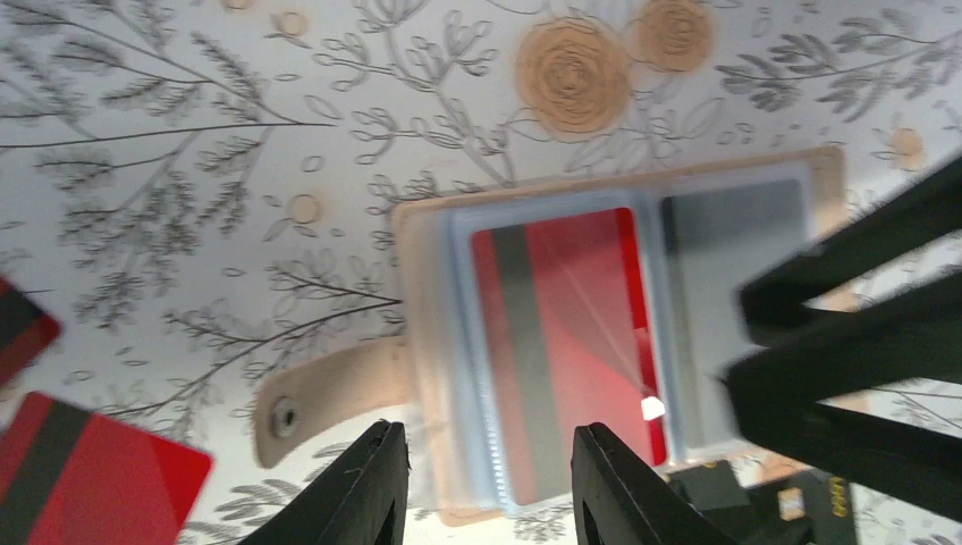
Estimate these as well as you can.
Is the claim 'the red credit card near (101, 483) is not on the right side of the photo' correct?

yes

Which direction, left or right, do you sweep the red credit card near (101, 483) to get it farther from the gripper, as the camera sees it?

left

